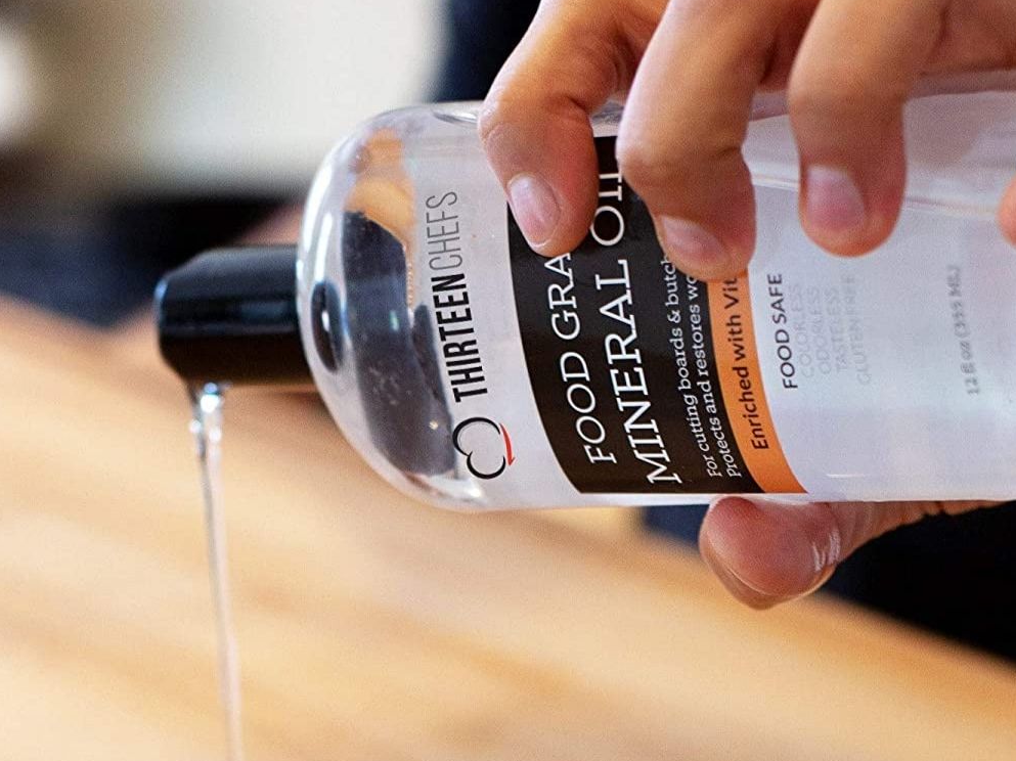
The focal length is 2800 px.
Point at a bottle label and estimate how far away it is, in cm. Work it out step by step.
Pixel: (647, 362)
Edge pixels: (512, 218), (736, 490)
Size in pixels = sqrt((736 - 512)^2 + (490 - 218)^2) = 352 px
True size ≈ 5.1 cm
Depth = focal length * true size / size in pixels = 2800 * 5.1 / 352 = 40.6 cm
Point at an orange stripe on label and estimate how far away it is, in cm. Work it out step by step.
Pixel: (746, 388)
Edge pixels: (718, 282), (774, 493)
Size in pixels = sqrt((774 - 718)^2 + (493 - 282)^2) = 218 px
True size ≈ 3.1 cm
Depth = focal length * true size / size in pixels = 2800 * 3.1 / 218 = 39.8 cm
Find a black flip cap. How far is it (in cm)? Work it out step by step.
Pixel: (233, 317)
Edge pixels: (157, 302), (300, 332)
Size in pixels = sqrt((300 - 157)^2 + (332 - 302)^2) = 146 px
True size ≈ 2.4 cm
Depth = focal length * true size / size in pixels = 2800 * 2.4 / 146 = 46.0 cm
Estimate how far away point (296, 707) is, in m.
0.544
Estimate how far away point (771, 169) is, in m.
0.406
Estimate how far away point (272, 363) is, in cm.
46.3
